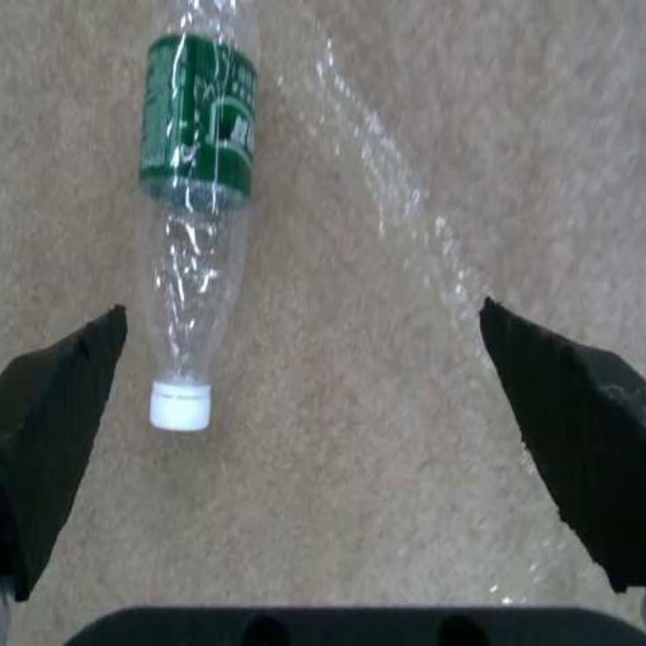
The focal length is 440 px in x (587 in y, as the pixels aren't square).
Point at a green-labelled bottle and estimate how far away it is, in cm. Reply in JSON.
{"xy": [199, 126], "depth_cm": 21.8}
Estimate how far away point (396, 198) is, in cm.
29.0
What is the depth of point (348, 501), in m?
0.277
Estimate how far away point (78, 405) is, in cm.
9.6
